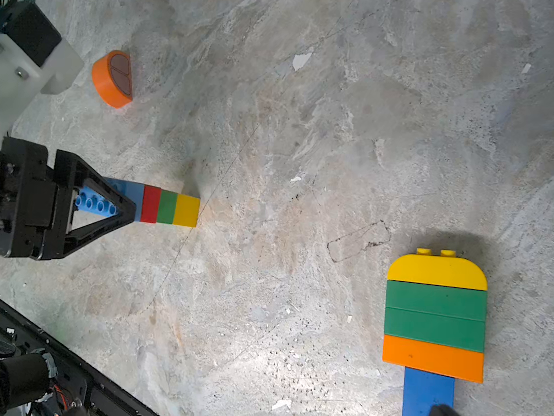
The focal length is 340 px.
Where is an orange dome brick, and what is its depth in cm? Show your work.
Position in the image: (113, 78)
Edges: (92, 80), (131, 78)
Apparent size = √((131 - 92)² + (80 - 78)²) = 39 px
Real size ≈ 4.9 cm
Depth = focal length × real size / apparent size = 340 × 4.9 / 39 = 42.7 cm
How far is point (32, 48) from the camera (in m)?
0.22
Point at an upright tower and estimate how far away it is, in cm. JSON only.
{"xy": [172, 207], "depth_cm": 35.2}
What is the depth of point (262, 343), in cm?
34.1
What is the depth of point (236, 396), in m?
0.35
